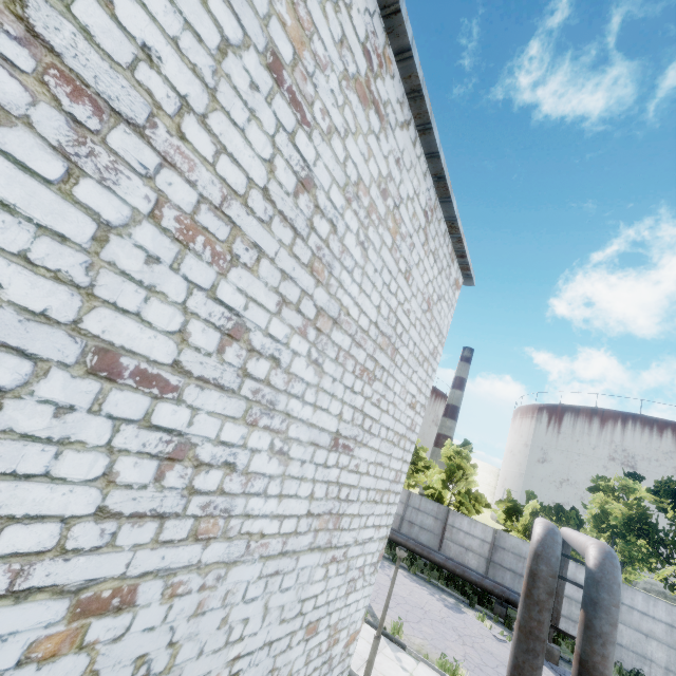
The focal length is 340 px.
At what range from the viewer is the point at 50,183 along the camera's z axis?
216 cm

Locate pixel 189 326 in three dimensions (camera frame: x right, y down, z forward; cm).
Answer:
(-136, -10, 311)

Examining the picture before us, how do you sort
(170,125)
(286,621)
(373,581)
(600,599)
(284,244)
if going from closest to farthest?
(170,125), (284,244), (286,621), (600,599), (373,581)

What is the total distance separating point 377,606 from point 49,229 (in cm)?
1615

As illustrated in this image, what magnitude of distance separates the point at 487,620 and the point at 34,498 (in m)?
20.9

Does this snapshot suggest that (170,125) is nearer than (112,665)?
Yes

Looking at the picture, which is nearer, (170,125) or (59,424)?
(59,424)

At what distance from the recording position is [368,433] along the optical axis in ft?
21.2

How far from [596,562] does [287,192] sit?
30.0ft

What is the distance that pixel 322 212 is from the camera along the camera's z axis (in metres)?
4.39

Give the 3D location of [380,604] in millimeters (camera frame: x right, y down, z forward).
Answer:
(1717, 10702, 13562)

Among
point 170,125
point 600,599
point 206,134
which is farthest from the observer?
point 600,599

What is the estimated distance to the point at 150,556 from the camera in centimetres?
313

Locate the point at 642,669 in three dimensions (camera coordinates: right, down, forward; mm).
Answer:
(14848, 16134, 16469)

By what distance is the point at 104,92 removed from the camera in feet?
7.61

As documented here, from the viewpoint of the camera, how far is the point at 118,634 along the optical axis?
300 centimetres

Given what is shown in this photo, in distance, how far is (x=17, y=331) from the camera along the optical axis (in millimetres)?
2143

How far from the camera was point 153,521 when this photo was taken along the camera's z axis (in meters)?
3.11

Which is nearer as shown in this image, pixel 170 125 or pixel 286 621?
pixel 170 125

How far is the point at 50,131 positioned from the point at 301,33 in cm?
288

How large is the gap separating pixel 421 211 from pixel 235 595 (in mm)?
7059

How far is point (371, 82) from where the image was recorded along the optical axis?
483cm

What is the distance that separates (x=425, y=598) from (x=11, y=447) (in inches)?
755
